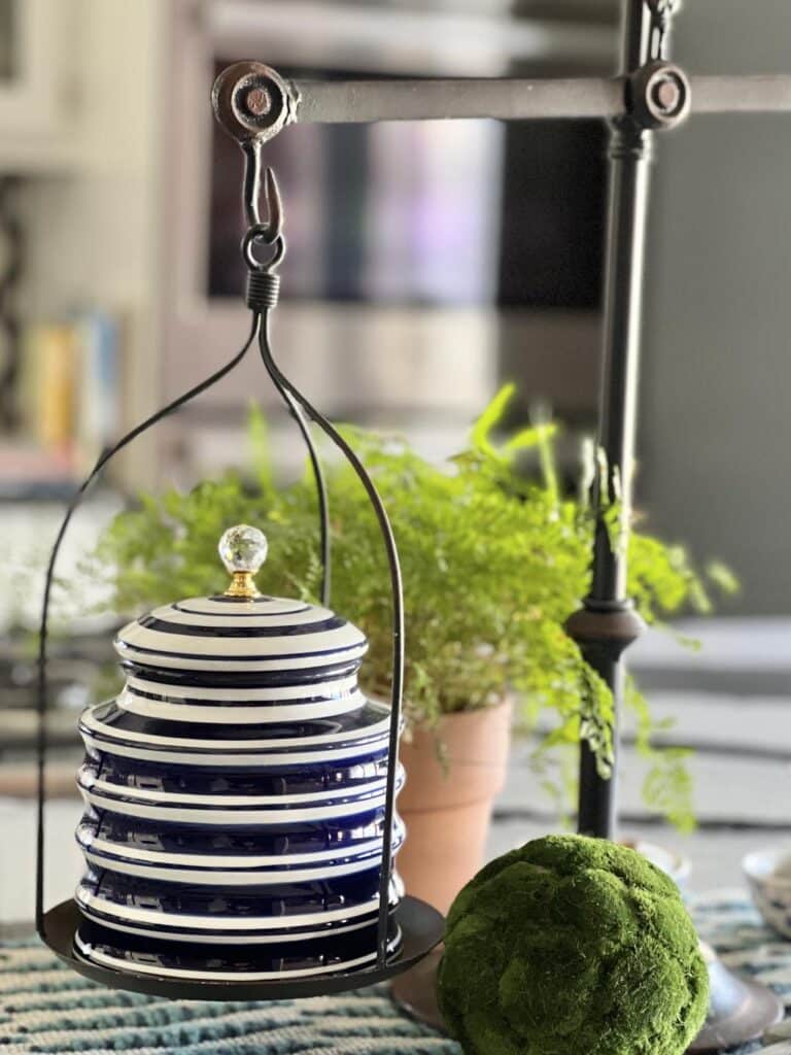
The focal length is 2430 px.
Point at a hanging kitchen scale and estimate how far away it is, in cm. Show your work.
Position in the image: (238, 750)
Edges: (232, 997), (258, 92)
Span in the image = √((258 - 232)² + (997 - 92)²) = 905 px
Physical span ≈ 43.1 cm
Distance from the camera = focal length · physical span / span in the image = 2430 · 43.1 / 905 = 115.7 cm
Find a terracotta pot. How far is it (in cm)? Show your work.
Position in the image: (450, 800)
Edges: (425, 898), (476, 711)
Span in the image = √((476 - 425)² + (898 - 711)²) = 194 px
Physical span ≈ 11.5 cm
Distance from the camera = focal length · physical span / span in the image = 2430 · 11.5 / 194 = 144.0 cm
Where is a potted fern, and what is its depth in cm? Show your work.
Position in the image: (452, 609)
Edges: (141, 498), (674, 756)
Span in the image = √((674 - 141)² + (756 - 498)²) = 592 px
Physical span ≈ 35.1 cm
Distance from the camera = focal length · physical span / span in the image = 2430 · 35.1 / 592 = 144.1 cm
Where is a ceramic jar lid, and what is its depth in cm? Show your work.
Position in the image: (242, 627)
Edges: (122, 630), (364, 636)
Span in the image = √((364 - 122)² + (636 - 630)²) = 242 px
Physical span ≈ 11.7 cm
Distance from the camera = focal length · physical span / span in the image = 2430 · 11.7 / 242 = 117.5 cm
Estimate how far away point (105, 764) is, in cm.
117.1
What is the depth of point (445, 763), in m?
1.411
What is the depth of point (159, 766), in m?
1.149
